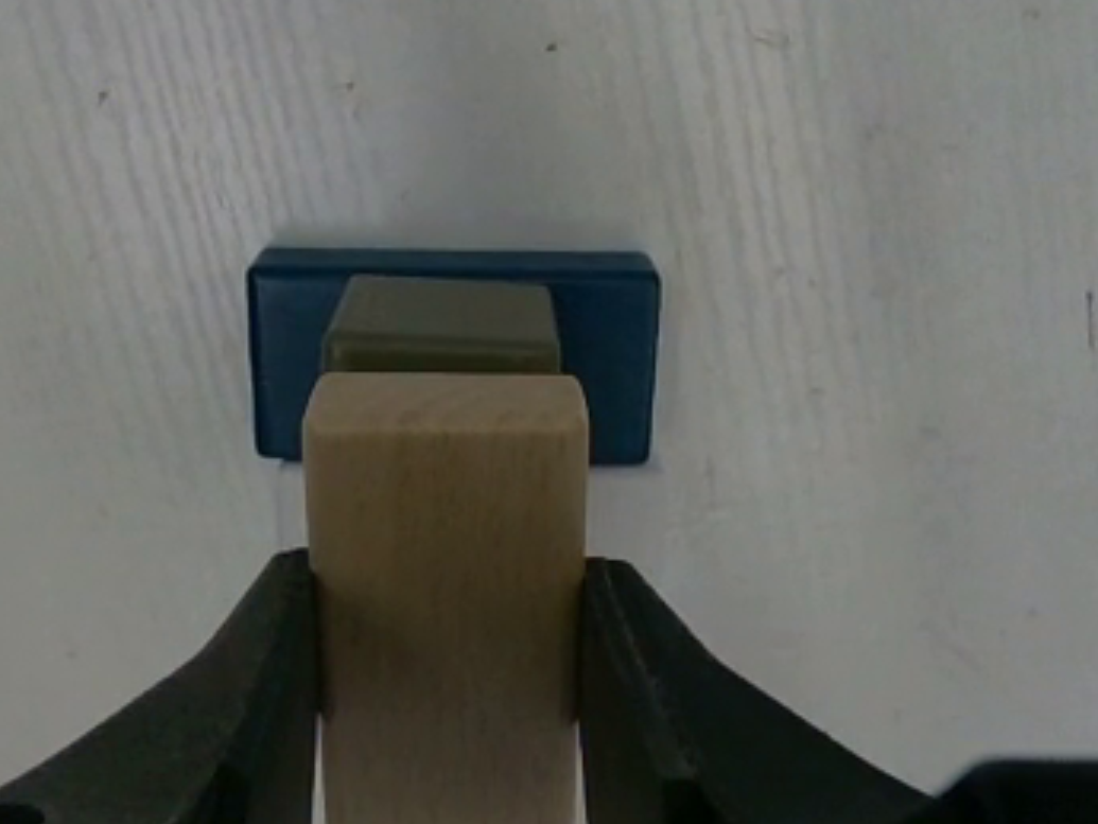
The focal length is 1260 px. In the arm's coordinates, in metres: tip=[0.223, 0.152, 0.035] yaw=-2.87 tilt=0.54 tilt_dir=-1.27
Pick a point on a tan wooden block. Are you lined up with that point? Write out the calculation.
Tan wooden block: at (443, 478)
Going straight down, the gripper lands at: (462, 555)
Offset right in the picture ≈ -0.001 m
Offset up in the picture ≈ 0.017 m
Picture right, in the arm's axes = (cos(yaw), sin(yaw)) = (cos(-2.87), sin(-2.87)) = (-0.963, -0.268)
Picture up, in the arm's axes = (-sin(yaw), cos(yaw)) = (0.268, -0.963)
Move = offset right * picture right + offset up * picture up = -0.001 * (-0.963, -0.268) + 0.017 * (0.268, -0.963) = (0.006, -0.016) m
New position = tip + move = (0.223, 0.152) + (0.006, -0.016) = (0.229, 0.136) m
Distance to move = sqrt(0.006^2 + (-0.016)^2) = 0.017 m
Lined up (within 0.02 m)? 0.017 < 0.02, so yes
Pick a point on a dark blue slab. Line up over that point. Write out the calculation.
Dark blue slab: at (609, 291)
Going straight down, the gripper lands at: (462, 555)
Offset right in the picture ≈ 0.020 m
Offset up in the picture ≈ 0.023 m
Picture right, in the arm's axes = (cos(yaw), sin(yaw)) = (cos(-2.87), sin(-2.87)) = (-0.963, -0.268)
Picture up, in the arm's axes = (-sin(yaw), cos(yaw)) = (0.268, -0.963)
Move = offset right * picture right + offset up * picture up = 0.020 * (-0.963, -0.268) + 0.023 * (0.268, -0.963) = (-0.013, -0.028) m
New position = tip + move = (0.223, 0.152) + (-0.013, -0.028) = (0.210, 0.124) m
Distance to move = sqrt((-0.013)^2 + (-0.028)^2) = 0.031 m
Lined up before moving (within 0.02 m)? 0.031 >= 0.02, so no
